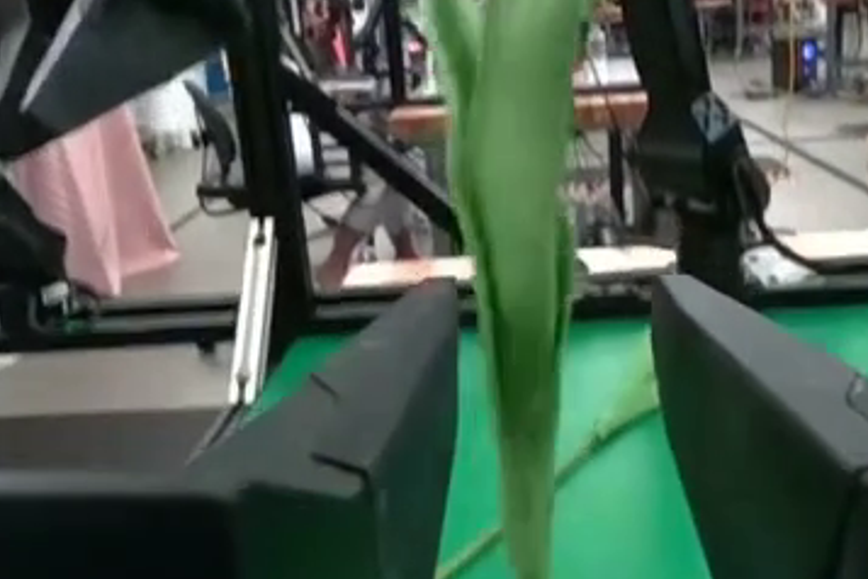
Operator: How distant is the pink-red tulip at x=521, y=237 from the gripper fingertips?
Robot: 12 mm
